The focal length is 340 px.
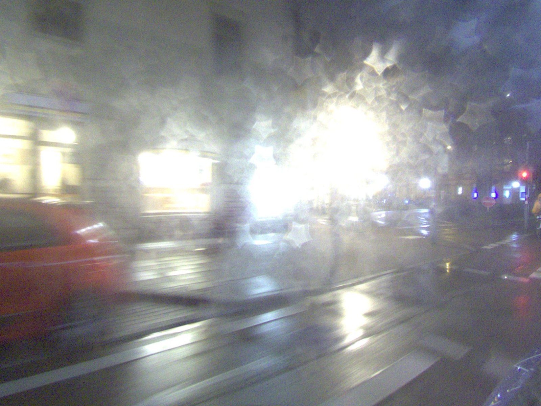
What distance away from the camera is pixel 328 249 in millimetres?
8278

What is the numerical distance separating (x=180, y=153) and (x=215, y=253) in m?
3.09

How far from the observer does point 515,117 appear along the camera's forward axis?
2432cm

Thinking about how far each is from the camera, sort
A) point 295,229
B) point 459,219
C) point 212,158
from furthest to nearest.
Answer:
1. point 459,219
2. point 295,229
3. point 212,158

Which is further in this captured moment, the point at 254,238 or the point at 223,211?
the point at 223,211

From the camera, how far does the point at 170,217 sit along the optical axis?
33.1 ft

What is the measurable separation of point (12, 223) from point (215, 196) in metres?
8.05

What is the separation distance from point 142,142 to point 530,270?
392 inches

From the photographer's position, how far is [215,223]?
11071mm

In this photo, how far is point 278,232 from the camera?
37.9ft

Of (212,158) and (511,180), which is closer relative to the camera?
(212,158)

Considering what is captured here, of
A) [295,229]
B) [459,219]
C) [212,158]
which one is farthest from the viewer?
[459,219]

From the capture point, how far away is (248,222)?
1184cm

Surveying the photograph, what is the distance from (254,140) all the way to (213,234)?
12.1 ft

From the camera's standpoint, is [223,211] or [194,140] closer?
[194,140]

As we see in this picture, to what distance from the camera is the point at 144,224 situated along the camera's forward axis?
9690 mm

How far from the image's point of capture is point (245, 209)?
11.8m

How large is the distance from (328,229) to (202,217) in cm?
529

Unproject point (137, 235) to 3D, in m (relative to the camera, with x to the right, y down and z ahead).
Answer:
(-3.86, 0.92, 9.58)

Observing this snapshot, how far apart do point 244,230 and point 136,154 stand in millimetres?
4294

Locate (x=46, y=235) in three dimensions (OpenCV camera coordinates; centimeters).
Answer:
(-222, 31, 323)

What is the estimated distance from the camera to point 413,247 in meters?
9.87

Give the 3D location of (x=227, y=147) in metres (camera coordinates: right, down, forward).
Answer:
(-1.47, -1.83, 11.33)
